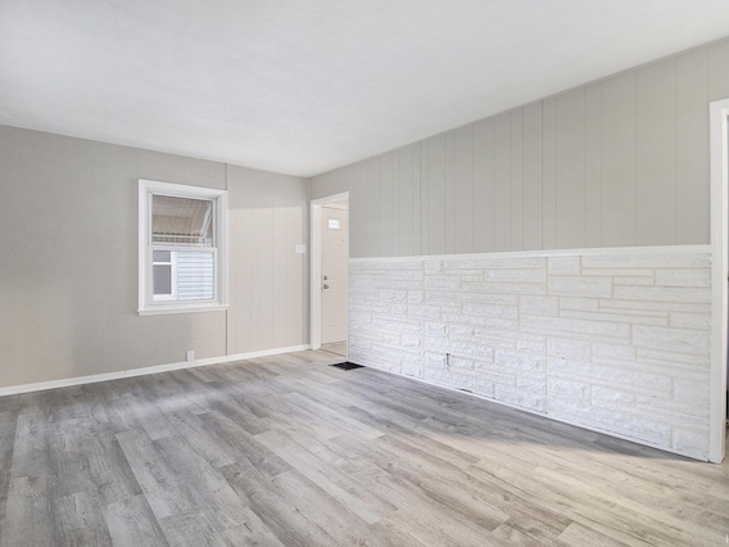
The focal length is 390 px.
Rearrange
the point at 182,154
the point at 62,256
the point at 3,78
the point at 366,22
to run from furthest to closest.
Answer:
1. the point at 182,154
2. the point at 62,256
3. the point at 3,78
4. the point at 366,22

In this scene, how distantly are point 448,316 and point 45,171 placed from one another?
444cm

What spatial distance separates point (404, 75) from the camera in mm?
2906

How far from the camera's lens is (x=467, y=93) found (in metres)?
3.21

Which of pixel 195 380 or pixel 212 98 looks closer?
pixel 212 98

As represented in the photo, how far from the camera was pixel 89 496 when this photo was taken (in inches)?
81.5

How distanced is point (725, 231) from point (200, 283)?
16.9 ft

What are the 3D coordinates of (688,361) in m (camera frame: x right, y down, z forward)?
(2.08, 0.57, 2.62)

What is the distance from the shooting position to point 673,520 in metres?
1.98

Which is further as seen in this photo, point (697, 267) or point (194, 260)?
point (194, 260)

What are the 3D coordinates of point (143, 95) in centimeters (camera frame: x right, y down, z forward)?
(-182, -146, 312)

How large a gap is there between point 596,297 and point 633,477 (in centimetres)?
122

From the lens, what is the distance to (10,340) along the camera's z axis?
12.2ft

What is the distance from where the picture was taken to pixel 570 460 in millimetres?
2581

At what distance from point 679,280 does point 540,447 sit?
1436 mm

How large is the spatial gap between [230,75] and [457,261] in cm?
261

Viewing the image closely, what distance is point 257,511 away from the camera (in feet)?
6.48

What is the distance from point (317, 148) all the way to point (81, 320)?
10.6ft

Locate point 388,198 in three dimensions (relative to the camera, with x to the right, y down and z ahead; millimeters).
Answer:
(281, -913, 4773)

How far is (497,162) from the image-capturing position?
3.65 metres

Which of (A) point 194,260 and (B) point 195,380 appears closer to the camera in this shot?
(B) point 195,380

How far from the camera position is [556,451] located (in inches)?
106

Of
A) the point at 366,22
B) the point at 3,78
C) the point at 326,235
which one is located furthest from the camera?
the point at 326,235
